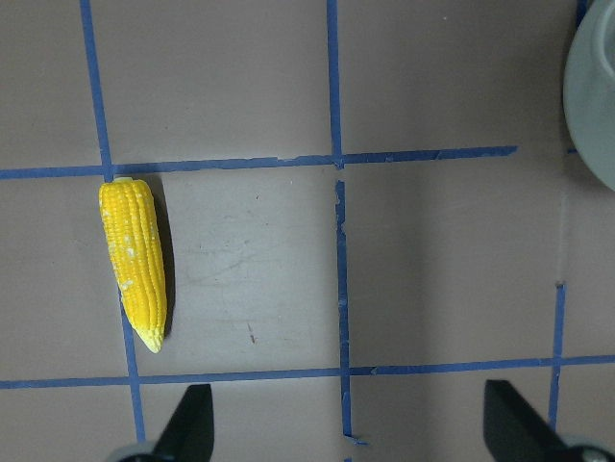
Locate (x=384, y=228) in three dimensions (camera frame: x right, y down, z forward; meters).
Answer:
(0.080, -0.005, 0.476)

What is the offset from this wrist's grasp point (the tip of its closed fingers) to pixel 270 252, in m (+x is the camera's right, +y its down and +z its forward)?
(-0.055, -0.036, 0.321)

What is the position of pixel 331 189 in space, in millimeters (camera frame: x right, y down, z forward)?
(22, -46, 468)

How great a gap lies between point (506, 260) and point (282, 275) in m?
0.24

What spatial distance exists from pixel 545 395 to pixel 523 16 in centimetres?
41.1

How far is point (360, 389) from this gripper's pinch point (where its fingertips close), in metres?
0.38

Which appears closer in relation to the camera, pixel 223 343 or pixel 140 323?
pixel 140 323

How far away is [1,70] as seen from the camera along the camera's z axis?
17.45 inches

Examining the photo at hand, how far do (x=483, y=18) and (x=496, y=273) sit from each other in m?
0.26

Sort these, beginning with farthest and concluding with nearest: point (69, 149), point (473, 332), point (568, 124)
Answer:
point (473, 332)
point (69, 149)
point (568, 124)

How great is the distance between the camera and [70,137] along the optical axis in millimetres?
457

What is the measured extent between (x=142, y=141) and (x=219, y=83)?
0.10 m

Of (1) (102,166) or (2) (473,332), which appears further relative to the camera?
(2) (473,332)

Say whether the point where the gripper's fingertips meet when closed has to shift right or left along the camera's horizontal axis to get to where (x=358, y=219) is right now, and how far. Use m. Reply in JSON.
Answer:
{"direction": "right", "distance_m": 0.040}

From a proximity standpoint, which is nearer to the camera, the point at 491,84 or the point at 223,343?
the point at 491,84

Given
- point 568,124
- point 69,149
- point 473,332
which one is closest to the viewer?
point 568,124

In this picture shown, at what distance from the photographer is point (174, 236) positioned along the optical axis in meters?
0.48

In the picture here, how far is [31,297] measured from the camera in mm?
492

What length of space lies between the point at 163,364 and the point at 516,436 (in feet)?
1.50

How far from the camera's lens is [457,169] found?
1.521ft

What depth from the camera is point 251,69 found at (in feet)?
1.46

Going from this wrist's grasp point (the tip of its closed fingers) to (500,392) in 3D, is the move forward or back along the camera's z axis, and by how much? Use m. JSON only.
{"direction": "back", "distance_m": 0.026}

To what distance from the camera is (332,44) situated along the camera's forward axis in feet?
1.44

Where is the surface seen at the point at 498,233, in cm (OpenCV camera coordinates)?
(20.1, 0.1, 47.7)

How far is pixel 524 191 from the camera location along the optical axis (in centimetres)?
46.8

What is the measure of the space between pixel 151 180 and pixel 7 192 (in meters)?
0.15

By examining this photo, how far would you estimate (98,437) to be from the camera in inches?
20.69
